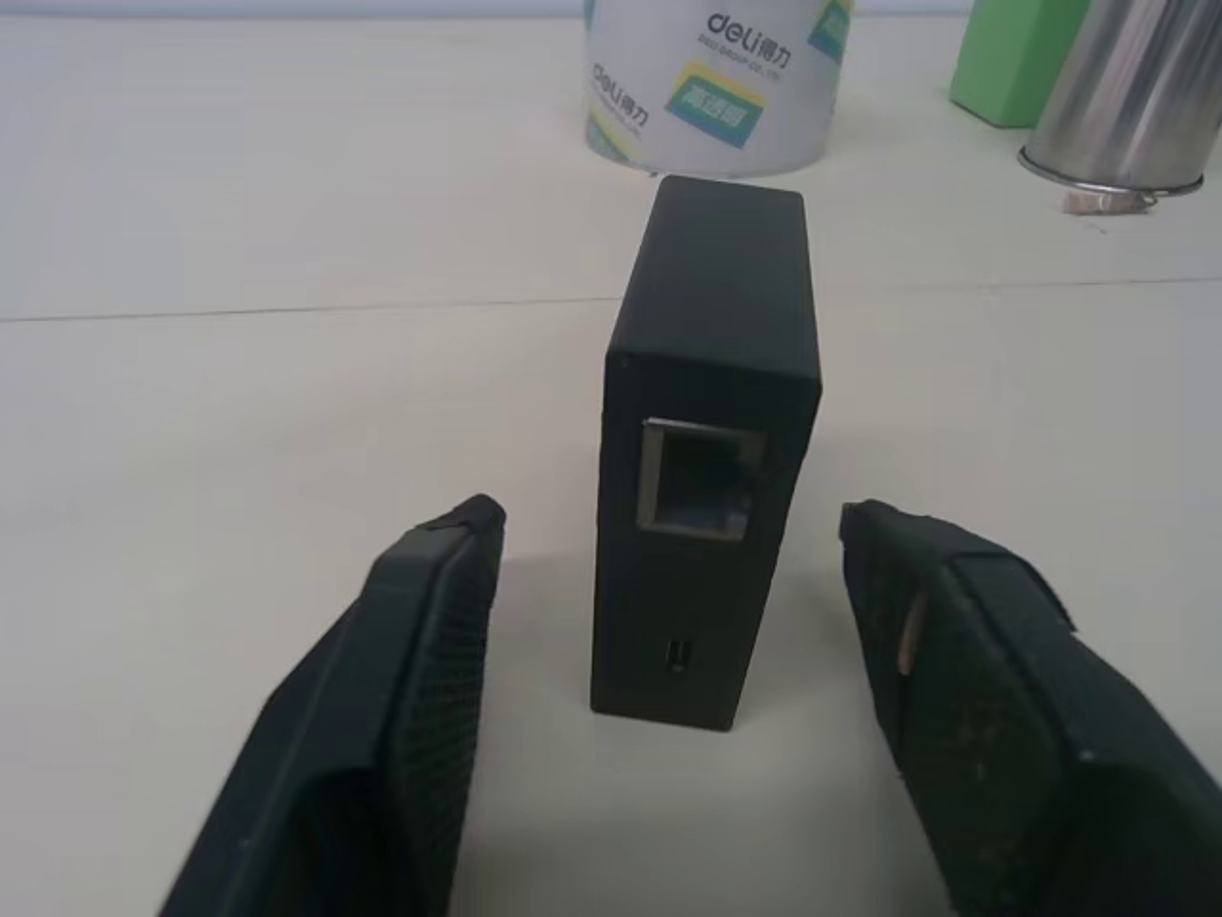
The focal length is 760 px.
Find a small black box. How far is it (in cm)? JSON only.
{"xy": [707, 449], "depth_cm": 7.8}
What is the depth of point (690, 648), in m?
0.09
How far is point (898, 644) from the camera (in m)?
0.08
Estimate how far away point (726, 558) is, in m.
0.08
